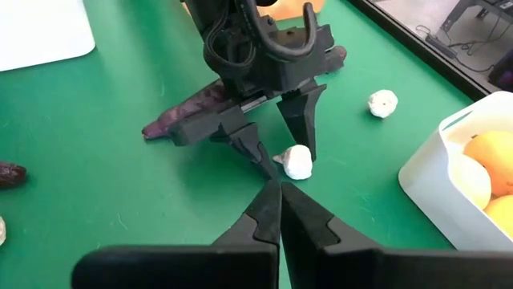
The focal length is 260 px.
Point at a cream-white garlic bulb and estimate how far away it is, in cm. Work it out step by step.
Location: (383, 100)
Edge pixels: (377, 91), (389, 115)
Size in the image = sqrt((389 - 377)^2 + (115 - 91)^2) = 27 px
True size ≈ 3.3 cm
Depth = focal length * true size / size in the image = 260 * 3.3 / 27 = 31.8 cm
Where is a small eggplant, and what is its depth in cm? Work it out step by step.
Location: (13, 172)
Edge pixels: (13, 164), (13, 186)
Size in the image = 186 - 164 = 22 px
True size ≈ 1.9 cm
Depth = focal length * true size / size in the image = 260 * 1.9 / 22 = 22.5 cm
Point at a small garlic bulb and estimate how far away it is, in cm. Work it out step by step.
Location: (294, 159)
Edge pixels: (287, 148), (305, 178)
Size in the image = sqrt((305 - 287)^2 + (178 - 148)^2) = 35 px
True size ≈ 3.7 cm
Depth = focal length * true size / size in the image = 260 * 3.7 / 35 = 27.5 cm
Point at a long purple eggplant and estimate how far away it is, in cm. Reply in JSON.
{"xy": [203, 100], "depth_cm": 27.3}
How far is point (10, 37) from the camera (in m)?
0.28
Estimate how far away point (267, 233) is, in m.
0.06
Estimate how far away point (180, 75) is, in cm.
33.6
